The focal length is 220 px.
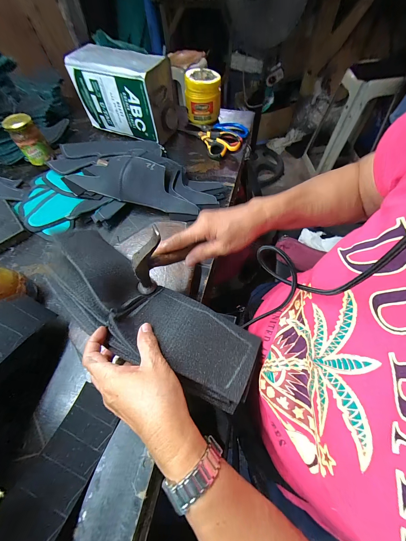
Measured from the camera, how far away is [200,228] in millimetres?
286

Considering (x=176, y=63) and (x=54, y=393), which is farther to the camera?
(x=176, y=63)

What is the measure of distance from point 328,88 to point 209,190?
5.000ft

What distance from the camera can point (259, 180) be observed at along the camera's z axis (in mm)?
1500

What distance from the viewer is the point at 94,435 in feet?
0.89

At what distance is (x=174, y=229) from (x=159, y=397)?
0.958 feet

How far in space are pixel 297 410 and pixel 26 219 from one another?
0.59m

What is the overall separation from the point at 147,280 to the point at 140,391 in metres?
0.15

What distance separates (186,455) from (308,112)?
195.9 cm

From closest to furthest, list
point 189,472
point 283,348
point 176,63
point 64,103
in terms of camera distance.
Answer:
1. point 189,472
2. point 283,348
3. point 64,103
4. point 176,63

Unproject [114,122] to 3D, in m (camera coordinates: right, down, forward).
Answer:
(-0.237, -0.396, 0.582)

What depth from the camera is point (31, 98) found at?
0.64 meters

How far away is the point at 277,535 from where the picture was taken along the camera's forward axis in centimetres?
17.7

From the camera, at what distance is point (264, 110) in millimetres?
1464

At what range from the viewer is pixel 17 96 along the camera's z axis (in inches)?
27.20

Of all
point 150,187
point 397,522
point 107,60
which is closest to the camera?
point 397,522

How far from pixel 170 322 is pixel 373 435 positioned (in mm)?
206

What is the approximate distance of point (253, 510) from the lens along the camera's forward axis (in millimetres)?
179

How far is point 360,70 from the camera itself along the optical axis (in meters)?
1.05

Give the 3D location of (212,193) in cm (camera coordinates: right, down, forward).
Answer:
(2.0, -16.5, 46.8)

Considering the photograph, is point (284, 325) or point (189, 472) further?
point (284, 325)

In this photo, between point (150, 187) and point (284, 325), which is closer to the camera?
point (284, 325)

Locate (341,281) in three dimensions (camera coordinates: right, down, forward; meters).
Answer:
(0.120, 0.010, 0.189)
